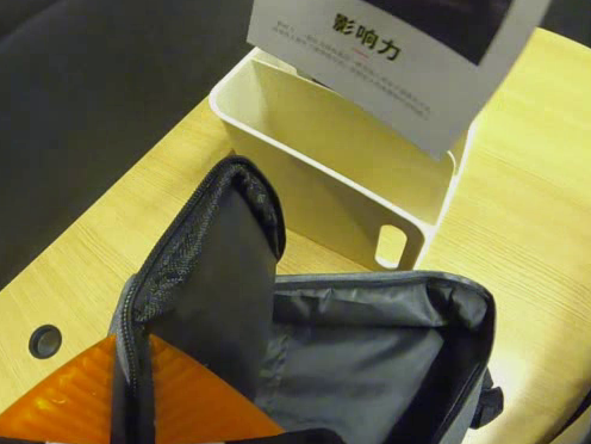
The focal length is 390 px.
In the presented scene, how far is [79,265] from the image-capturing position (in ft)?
1.55

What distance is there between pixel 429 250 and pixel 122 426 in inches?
16.19

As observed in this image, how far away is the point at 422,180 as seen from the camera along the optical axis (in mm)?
393

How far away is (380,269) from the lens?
0.42m

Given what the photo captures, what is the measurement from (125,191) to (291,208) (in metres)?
0.28

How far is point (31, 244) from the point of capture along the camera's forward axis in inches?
17.82

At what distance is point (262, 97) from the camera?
1.359ft

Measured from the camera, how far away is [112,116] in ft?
1.49

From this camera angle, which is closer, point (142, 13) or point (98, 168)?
point (142, 13)

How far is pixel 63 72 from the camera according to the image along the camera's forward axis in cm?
34.0

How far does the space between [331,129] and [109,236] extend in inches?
13.74

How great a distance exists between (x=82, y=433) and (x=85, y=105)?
450 mm

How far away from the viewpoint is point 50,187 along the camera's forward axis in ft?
1.40

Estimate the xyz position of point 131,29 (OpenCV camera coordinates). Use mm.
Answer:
(-186, -280, 394)

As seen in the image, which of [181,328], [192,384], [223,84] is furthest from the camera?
[223,84]

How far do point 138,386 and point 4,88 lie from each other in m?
0.38

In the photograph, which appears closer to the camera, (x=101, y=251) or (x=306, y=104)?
(x=306, y=104)

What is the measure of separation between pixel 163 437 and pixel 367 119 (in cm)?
35.3

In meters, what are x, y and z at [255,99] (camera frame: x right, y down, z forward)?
(-0.038, -0.152, 0.406)

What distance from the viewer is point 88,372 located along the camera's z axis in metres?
0.10

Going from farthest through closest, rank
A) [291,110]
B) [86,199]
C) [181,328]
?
[86,199] > [291,110] > [181,328]

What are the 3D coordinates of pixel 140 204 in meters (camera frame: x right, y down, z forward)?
(-0.227, -0.028, 0.524)
